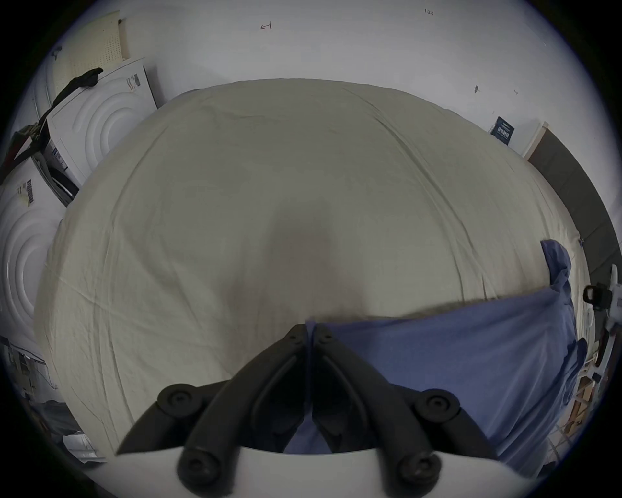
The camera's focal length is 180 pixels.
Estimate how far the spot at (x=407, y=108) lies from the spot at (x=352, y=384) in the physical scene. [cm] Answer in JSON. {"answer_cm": 55.8}
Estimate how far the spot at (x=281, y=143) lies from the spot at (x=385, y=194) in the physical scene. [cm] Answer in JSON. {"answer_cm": 14.1}
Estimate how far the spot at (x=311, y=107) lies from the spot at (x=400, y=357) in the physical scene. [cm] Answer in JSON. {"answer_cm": 38.8}
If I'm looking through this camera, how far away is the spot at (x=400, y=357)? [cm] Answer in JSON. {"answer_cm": 10.8}
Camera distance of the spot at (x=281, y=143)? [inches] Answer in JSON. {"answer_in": 8.1}
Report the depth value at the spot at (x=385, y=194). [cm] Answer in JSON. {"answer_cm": 16.6}
